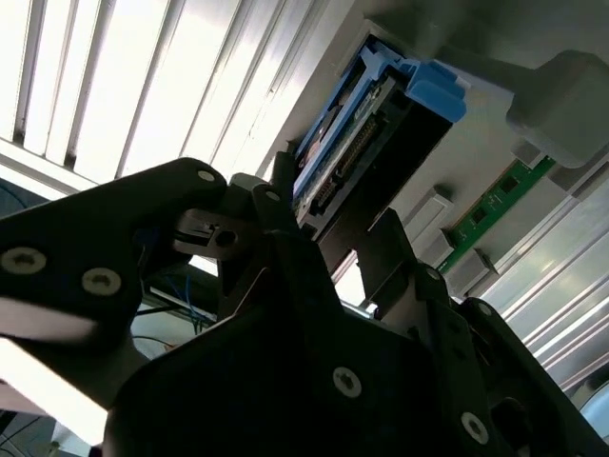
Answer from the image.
At what distance from the camera does the spot at pixel x=100, y=149 appear (cm)?
Answer: 28.9 cm.
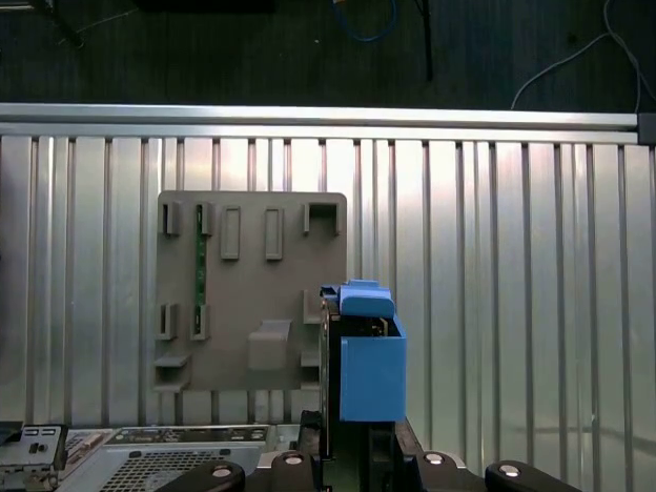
At what distance from the camera does the spot at pixel x=556, y=120 appear (cm)?
Answer: 48.6 cm.
